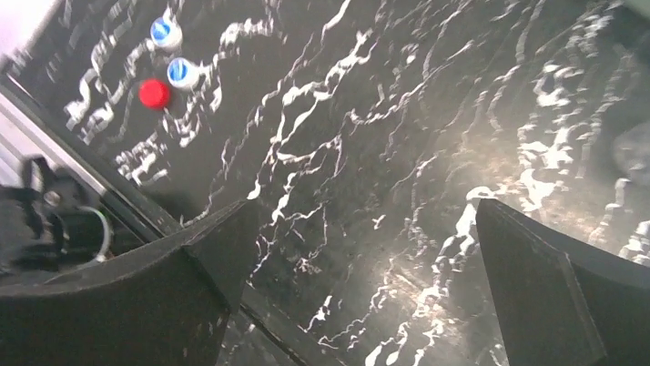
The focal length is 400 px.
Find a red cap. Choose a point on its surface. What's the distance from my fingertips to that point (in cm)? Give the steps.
Where the fingertips would meet: at (367, 207), depth ≈ 14.9 cm
Red cap: at (155, 91), depth ≈ 44.2 cm
Ahead = object depth - fingertip depth = 44.2 - 14.9 = 29.3 cm
Right of the fingertips ≈ -24.3 cm
Down from the fingertips ≈ -9.3 cm
Distance = √(ahead² + right² + down²) = √(29.3² + (-24.3)² + (-9.3)²) = 39.2 cm
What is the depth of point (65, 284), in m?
0.072
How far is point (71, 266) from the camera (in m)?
0.388
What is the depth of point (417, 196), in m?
0.378
